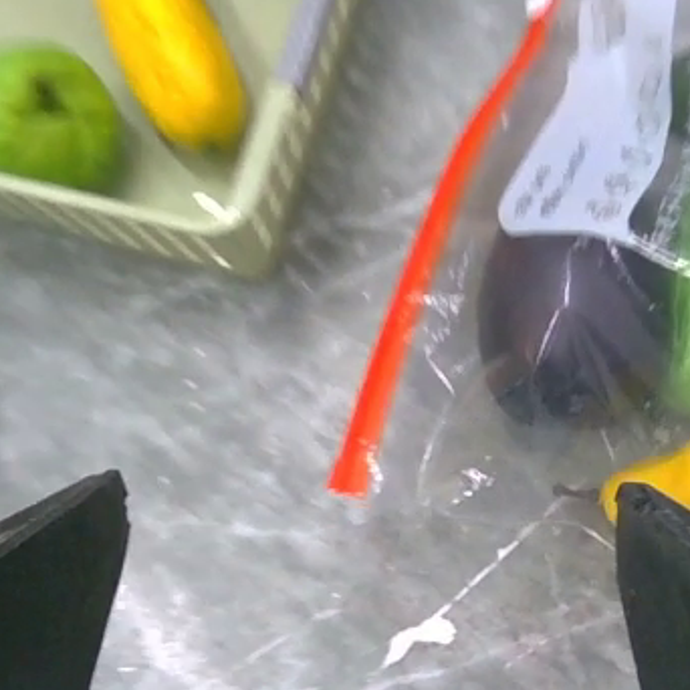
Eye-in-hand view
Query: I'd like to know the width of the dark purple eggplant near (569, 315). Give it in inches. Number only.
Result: 3
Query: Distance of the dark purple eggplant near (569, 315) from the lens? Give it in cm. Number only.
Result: 30
